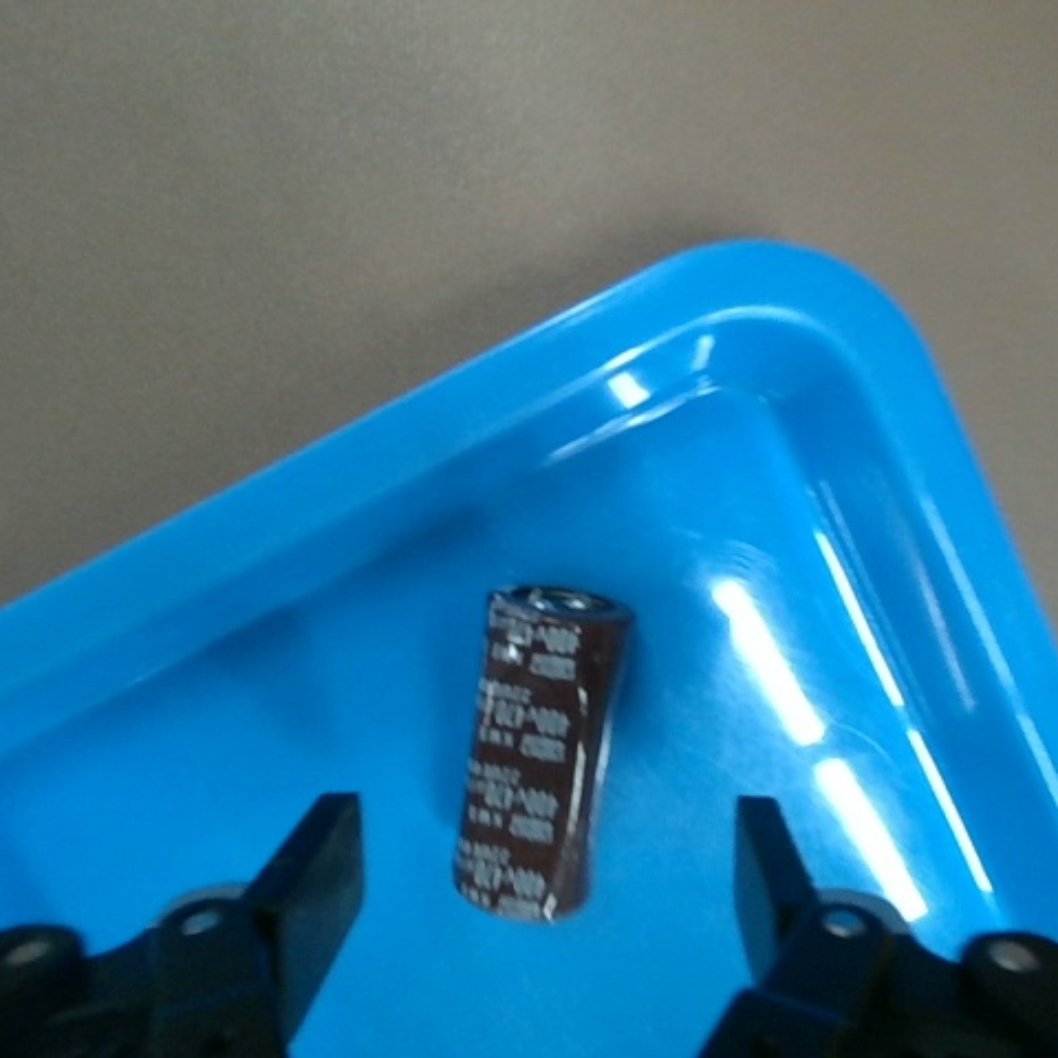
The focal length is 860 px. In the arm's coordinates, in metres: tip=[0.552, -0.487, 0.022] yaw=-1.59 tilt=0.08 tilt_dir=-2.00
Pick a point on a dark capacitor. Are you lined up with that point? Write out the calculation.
Dark capacitor: at (543, 752)
Where the gripper would land: (546, 861)
Gap right in the image ≈ 0.001 m
Gap up in the image ≈ 0.023 m
Image right, in the arm's axes = (cos(yaw), sin(yaw)) = (cos(-1.59), sin(-1.59)) = (-0.019, -1.000)
Image up, in the arm's axes = (-sin(yaw), cos(yaw)) = (1.000, -0.019)
Move = gap right × image right + gap up × image up = 0.001 × (-0.019, -1.000) + 0.023 × (1.000, -0.019) = (0.023, -0.001) m
New position = tip + move = (0.552, -0.487) + (0.023, -0.001) = (0.575, -0.488) m
Distance to move = √(0.023² + (-0.001)²) = 0.023 m
Lined up (within 0.02 m)? 0.023 ≥ 0.02, so no
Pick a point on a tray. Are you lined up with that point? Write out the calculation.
Tray: at (331, 472)
Where the gripper would land: (546, 861)
Gap right in the image ≈ -0.035 m
Gap up in the image ≈ 0.075 m
Image right, in the arm's axes = (cos(yaw), sin(yaw)) = (cos(-1.59), sin(-1.59)) = (-0.019, -1.000)
Image up, in the arm's axes = (-sin(yaw), cos(yaw)) = (1.000, -0.019)
Move = gap right × image right + gap up × image up = -0.035 × (-0.019, -1.000) + 0.075 × (1.000, -0.019) = (0.076, 0.034) m
New position = tip + move = (0.552, -0.487) + (0.076, 0.034) = (0.628, -0.453) m
Distance to move = √(0.076² + 0.034²) = 0.083 m
Lined up (within 0.02 m)? 0.083 ≥ 0.02, so no
